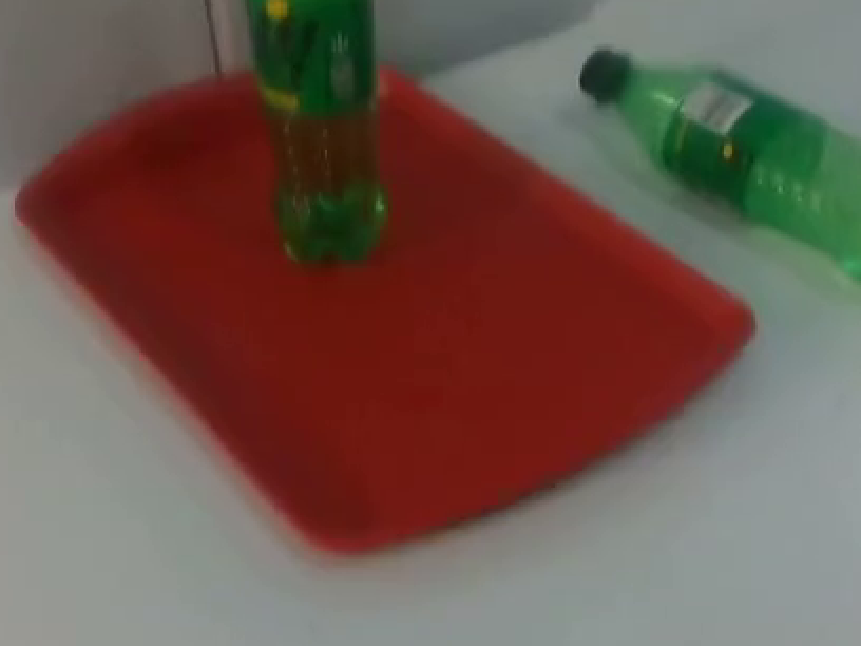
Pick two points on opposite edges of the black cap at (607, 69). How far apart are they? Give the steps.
Actual size ≈ 2.9 cm
Edges: (593, 99), (616, 53)
Size in pixels = sqrt((616 - 593)^2 + (99 - 53)^2) = 51 px
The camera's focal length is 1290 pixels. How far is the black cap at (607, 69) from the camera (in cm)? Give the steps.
Distance = focal length * actual size / size in pixels = 1290 * 2.9 / 51 = 73.4 cm
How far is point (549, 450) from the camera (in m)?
0.578
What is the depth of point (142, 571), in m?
0.551
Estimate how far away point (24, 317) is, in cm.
67.6
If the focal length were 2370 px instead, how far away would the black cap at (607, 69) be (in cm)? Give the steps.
Distance = focal length * actual size / size in pixels = 2370 * 2.9 / 51 = 134.8 cm
